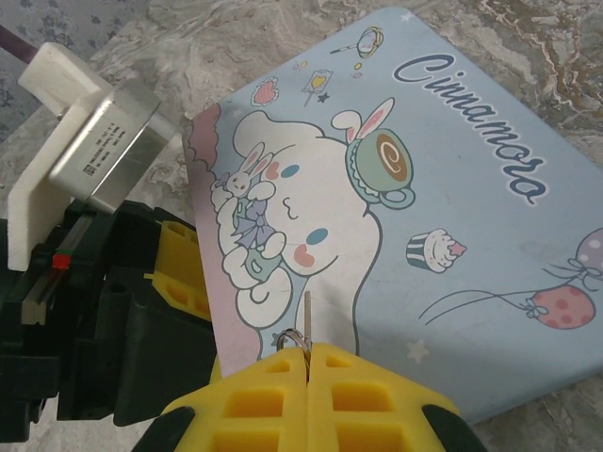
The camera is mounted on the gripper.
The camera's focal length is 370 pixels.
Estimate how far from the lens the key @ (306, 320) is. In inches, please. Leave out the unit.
4.3

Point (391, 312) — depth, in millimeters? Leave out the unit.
106

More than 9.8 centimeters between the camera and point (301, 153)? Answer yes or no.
yes

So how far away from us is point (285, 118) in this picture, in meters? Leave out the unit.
0.164

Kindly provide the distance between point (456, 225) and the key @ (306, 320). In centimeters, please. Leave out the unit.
5.3

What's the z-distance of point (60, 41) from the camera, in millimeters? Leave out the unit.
530

